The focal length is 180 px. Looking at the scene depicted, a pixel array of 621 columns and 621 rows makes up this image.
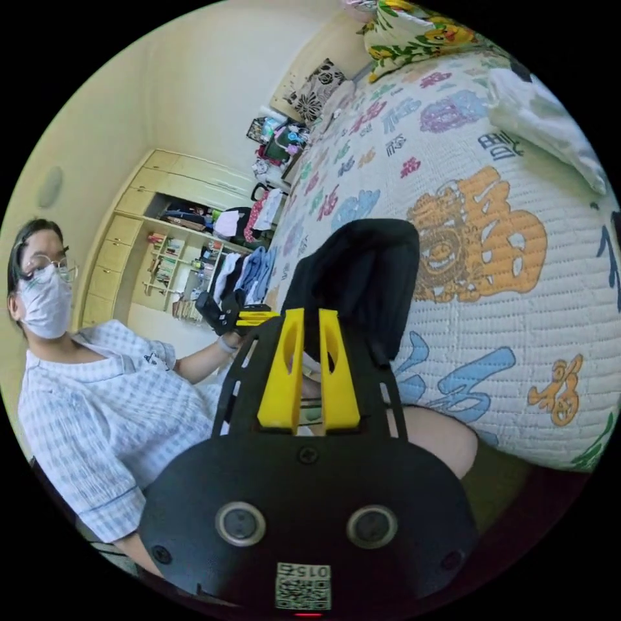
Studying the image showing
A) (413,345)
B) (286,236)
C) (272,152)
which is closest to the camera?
(413,345)

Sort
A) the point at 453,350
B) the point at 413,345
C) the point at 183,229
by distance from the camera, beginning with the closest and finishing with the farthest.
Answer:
the point at 453,350
the point at 413,345
the point at 183,229

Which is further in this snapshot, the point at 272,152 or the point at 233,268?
the point at 272,152

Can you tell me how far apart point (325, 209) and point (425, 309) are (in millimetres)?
415

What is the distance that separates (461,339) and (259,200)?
7.213 feet

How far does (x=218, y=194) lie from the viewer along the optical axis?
84.01 inches

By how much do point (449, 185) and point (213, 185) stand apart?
3097 millimetres

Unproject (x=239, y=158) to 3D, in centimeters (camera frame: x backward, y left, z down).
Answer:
(-203.5, 110.2, -240.9)

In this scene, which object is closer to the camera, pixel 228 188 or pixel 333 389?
pixel 333 389

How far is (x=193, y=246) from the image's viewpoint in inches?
97.24

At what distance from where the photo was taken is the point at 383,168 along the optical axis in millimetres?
267

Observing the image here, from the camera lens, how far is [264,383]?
71 mm

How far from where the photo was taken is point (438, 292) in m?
0.156

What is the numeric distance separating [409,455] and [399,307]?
16.7cm

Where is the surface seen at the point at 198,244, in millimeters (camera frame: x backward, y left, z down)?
(-2391, 1770, -1109)

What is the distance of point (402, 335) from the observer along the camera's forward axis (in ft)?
0.594

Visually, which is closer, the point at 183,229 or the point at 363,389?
the point at 363,389

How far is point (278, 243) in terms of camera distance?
0.880 metres

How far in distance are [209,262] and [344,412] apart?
2.828 metres

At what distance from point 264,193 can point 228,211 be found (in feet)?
1.726

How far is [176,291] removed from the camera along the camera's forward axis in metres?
2.365

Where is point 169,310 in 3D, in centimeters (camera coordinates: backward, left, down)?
(-233.7, 223.6, -7.9)

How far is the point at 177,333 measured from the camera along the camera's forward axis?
240.4 cm
